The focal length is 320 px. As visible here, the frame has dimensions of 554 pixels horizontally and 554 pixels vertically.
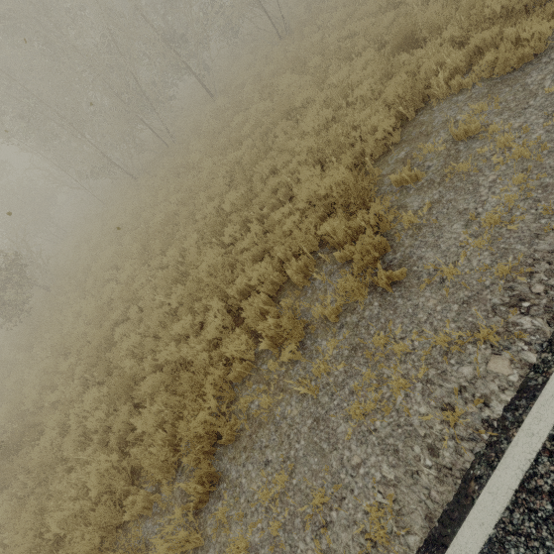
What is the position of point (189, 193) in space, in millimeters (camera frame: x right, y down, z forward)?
(-3173, -3031, 11446)

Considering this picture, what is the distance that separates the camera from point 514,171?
414 cm

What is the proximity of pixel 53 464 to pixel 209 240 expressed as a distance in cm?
612

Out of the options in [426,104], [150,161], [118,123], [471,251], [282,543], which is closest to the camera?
[282,543]

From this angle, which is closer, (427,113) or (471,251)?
(471,251)

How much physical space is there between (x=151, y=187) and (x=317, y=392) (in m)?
14.3

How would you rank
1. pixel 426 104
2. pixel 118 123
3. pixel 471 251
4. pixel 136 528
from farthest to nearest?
pixel 118 123, pixel 426 104, pixel 136 528, pixel 471 251

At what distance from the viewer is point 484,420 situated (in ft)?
9.58

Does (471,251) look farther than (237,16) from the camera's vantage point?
No

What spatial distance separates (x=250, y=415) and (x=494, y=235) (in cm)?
399

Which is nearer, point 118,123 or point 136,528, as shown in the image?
point 136,528

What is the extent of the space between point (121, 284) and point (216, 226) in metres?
5.31

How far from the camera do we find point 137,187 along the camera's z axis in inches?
709

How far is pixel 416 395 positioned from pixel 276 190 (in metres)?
6.11

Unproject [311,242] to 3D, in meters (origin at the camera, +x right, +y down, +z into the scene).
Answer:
(0.63, -0.63, 5.76)

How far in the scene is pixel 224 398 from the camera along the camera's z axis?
474 cm

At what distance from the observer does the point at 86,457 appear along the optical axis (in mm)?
6296

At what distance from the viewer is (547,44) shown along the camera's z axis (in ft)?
16.6

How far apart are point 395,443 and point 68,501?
610cm

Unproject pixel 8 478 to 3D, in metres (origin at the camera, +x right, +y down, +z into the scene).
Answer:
(-6.48, 4.85, 7.62)

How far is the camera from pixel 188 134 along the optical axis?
17050 millimetres

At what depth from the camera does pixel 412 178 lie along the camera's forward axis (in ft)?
16.9

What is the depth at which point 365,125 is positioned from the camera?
7.20 metres
